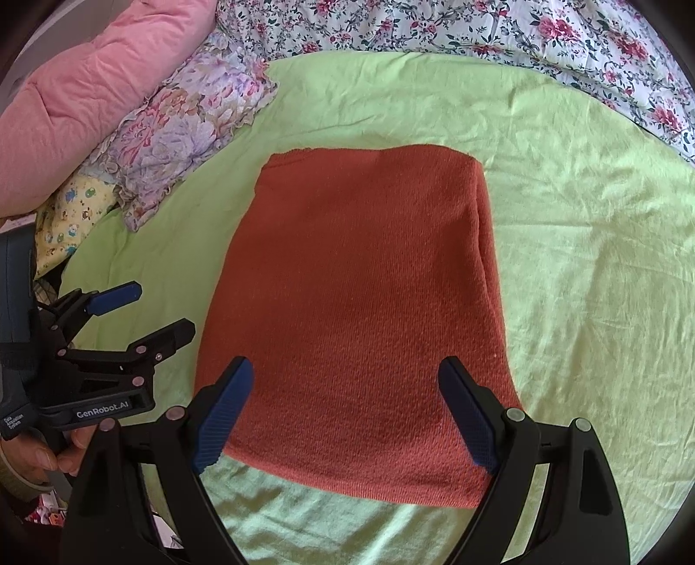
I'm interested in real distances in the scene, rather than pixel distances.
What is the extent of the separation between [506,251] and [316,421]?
194 mm

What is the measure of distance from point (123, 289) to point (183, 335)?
0.309 ft

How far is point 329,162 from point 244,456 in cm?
26.6

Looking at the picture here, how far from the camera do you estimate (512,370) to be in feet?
0.530

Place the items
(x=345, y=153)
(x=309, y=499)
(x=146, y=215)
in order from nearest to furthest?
(x=309, y=499), (x=345, y=153), (x=146, y=215)

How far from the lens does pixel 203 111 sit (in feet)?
1.279

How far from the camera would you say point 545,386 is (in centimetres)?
14.5

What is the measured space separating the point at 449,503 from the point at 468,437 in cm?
8.4

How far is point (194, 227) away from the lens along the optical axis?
1.080 ft

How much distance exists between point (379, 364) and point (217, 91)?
57.3 centimetres

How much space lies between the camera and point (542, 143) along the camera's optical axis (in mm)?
208

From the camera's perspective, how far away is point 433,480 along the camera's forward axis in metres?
0.115

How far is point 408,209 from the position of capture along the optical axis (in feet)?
0.633

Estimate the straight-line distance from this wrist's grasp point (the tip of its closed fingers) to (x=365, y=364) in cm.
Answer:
2.6

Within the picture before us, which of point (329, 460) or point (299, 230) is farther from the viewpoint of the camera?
point (299, 230)

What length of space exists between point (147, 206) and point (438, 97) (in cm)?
54.5

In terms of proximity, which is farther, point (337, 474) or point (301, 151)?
point (301, 151)

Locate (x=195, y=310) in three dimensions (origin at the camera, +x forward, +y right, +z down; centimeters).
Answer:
(25.9, -16.4, 2.6)

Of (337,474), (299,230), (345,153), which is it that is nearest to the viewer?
(337,474)

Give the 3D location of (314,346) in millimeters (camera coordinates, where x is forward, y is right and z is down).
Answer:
(165, -20, 37)

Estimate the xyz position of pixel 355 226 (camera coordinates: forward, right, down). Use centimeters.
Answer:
(20.2, 0.8, -4.6)

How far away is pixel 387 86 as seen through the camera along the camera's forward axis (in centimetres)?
30.4

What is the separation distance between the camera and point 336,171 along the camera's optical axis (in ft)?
0.786

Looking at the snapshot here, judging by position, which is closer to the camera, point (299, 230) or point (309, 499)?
point (309, 499)

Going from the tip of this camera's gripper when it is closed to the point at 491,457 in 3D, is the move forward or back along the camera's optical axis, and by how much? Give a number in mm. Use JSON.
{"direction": "back", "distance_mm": 72}

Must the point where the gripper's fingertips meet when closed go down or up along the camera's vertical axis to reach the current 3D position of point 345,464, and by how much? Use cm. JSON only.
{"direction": "down", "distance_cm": 6.6}

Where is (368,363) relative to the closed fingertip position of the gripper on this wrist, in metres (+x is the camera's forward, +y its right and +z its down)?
(0.022, 0.012, 0.008)
